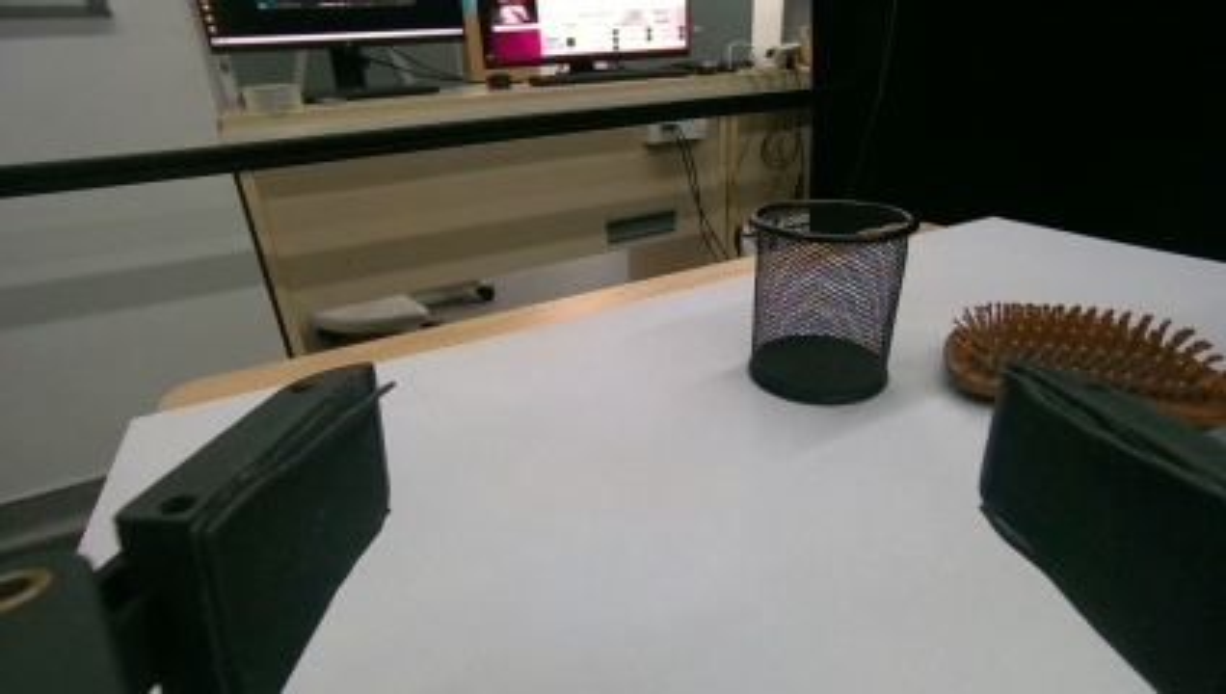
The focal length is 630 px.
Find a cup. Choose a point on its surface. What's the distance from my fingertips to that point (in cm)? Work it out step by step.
Where the fingertips would meet: at (667, 388), depth ≈ 11.4 cm
Cup: at (831, 241), depth ≈ 31.5 cm
Ahead = object depth − fingertip depth = 31.5 − 11.4 = 20.1 cm
Right of the fingertips ≈ 9.9 cm
Down from the fingertips ≈ -6.1 cm
Distance = √(ahead² + right² + down²) = √(20.1² + 9.9² + (-6.1)²) = 23.2 cm
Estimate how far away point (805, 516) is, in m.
0.273
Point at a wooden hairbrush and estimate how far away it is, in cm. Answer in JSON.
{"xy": [1088, 339], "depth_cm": 35.7}
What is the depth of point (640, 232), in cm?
168.3
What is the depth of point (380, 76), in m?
1.798
